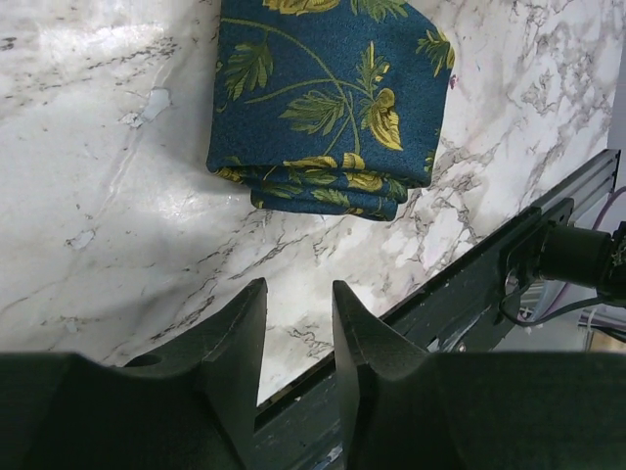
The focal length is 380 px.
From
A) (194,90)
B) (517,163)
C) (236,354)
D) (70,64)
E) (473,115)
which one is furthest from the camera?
(517,163)

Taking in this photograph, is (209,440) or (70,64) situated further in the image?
(70,64)

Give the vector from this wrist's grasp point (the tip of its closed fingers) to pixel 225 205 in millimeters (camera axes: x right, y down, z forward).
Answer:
(-32, -34, 15)

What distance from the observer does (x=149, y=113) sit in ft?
0.44

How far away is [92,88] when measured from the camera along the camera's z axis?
12.2 cm

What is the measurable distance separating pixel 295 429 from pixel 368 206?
0.15 metres

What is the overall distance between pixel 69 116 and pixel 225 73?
0.05m

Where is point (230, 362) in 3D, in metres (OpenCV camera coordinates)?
(-0.019, 0.028, 0.086)

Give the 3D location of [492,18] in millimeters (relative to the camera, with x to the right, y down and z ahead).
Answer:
(130, -163, 279)

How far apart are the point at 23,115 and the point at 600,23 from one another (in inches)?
22.47

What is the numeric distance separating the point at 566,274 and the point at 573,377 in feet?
1.48

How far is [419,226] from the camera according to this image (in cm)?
27.0

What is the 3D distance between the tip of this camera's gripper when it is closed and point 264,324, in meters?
0.02

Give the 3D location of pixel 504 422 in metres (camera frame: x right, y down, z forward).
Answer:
(0.015, 0.015, 0.031)

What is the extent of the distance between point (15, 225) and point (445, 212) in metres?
0.26

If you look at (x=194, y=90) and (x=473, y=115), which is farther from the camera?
(x=473, y=115)

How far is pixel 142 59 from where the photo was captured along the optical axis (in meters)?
0.13

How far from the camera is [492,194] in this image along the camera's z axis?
34.1cm

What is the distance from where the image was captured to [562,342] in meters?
0.65

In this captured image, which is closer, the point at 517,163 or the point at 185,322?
the point at 185,322

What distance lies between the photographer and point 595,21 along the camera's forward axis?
42.8cm

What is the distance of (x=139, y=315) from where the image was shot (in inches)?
5.84

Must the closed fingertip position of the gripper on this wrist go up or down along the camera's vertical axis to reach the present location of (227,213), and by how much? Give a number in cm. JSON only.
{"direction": "up", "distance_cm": 3.0}

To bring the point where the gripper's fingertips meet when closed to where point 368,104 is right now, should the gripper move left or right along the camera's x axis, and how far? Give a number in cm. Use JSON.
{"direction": "right", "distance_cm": 2.4}

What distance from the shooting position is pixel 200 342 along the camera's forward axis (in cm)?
8.6

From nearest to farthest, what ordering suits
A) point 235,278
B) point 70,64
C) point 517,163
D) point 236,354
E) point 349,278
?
point 236,354 → point 70,64 → point 235,278 → point 349,278 → point 517,163

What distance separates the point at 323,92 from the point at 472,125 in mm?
213
